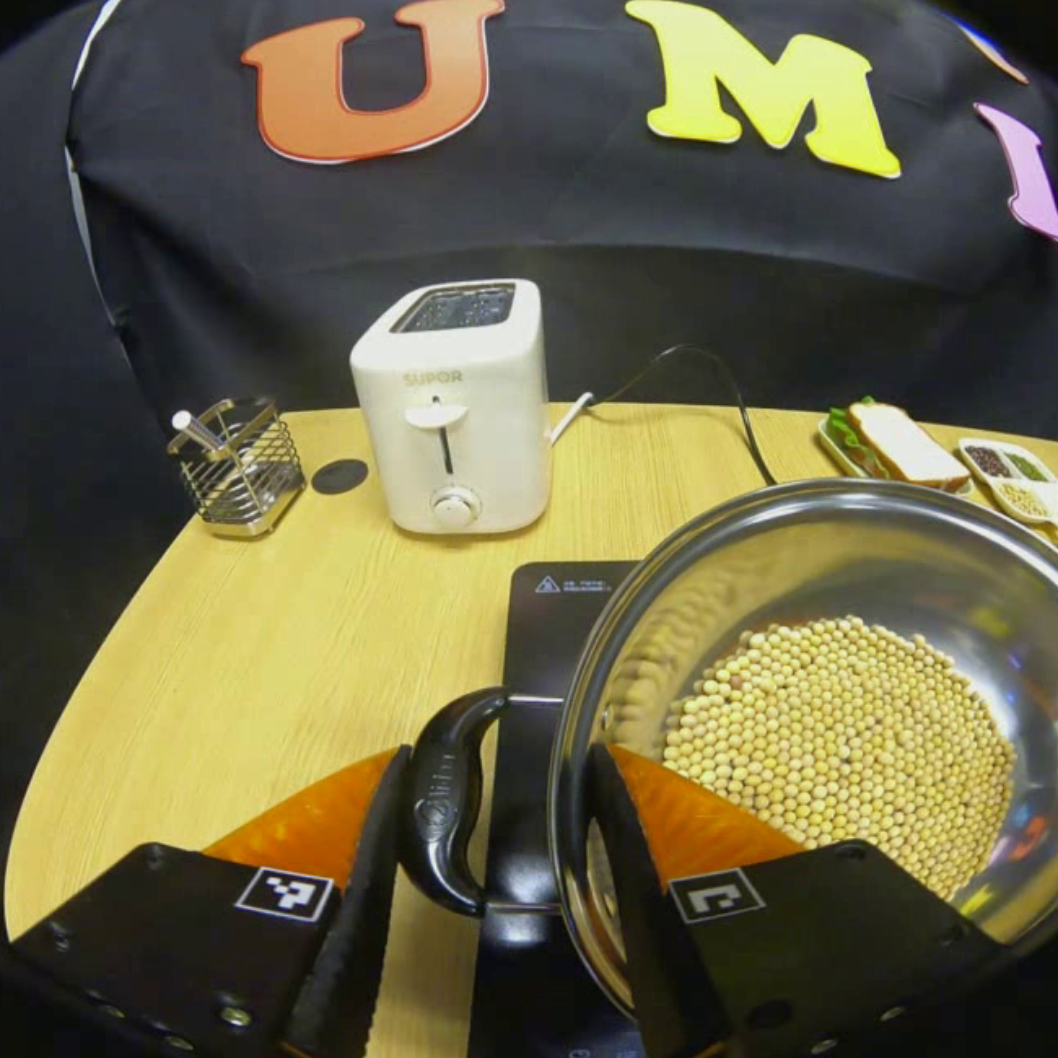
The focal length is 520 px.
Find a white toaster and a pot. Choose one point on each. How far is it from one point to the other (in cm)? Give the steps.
White toaster: pixel (446, 363), depth ≈ 28.5 cm
Pot: pixel (881, 550), depth ≈ 20.1 cm
Difference across the image ≈ 24.3 cm
Depth difference = 28.5 − 20.1 = 8.4 cm
Distance = √(difference across the image² + depth difference²) = √(24.3² + 8.4²) = 25.7 cm
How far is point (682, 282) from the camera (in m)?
0.506
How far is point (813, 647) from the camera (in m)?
0.207
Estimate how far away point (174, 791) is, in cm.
21.1
